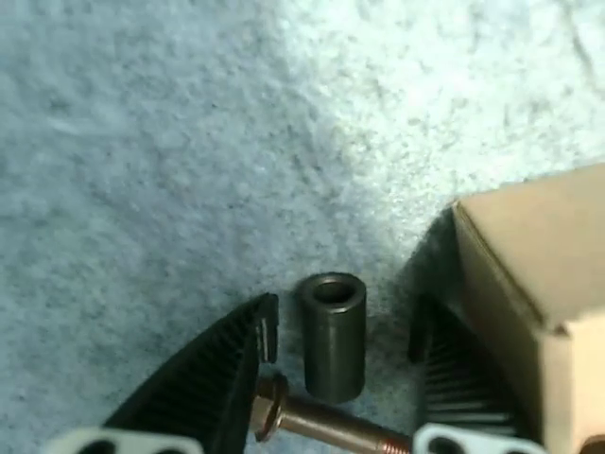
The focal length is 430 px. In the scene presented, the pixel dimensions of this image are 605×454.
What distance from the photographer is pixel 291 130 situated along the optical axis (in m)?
0.104

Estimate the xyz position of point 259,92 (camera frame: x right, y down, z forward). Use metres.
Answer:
(-0.013, -0.032, 0.100)

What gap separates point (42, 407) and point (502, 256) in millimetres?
158

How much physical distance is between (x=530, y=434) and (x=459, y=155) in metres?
0.062

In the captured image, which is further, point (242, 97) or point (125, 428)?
point (242, 97)

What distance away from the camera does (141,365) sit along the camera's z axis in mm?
138

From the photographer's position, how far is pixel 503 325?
0.284 feet

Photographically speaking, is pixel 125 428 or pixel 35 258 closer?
pixel 125 428

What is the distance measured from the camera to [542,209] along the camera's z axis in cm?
9.4

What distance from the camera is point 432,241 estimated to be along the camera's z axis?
0.378 feet

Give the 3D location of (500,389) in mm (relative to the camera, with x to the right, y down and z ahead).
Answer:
(36, 31, 83)

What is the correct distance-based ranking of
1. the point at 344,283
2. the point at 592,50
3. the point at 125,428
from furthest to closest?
1. the point at 344,283
2. the point at 592,50
3. the point at 125,428

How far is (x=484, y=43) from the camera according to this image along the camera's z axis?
9.4cm

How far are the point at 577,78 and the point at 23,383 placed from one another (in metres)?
0.186

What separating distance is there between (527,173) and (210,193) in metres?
0.081

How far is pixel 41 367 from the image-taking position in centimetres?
14.1

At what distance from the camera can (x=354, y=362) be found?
0.372 feet

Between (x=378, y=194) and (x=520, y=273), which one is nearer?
(x=520, y=273)

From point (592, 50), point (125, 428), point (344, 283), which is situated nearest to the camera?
point (125, 428)

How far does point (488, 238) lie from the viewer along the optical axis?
0.296ft

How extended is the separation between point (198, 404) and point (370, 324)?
0.060m

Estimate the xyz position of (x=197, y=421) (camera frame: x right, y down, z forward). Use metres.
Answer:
(-0.021, 0.035, 0.078)

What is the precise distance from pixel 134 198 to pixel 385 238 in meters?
0.067
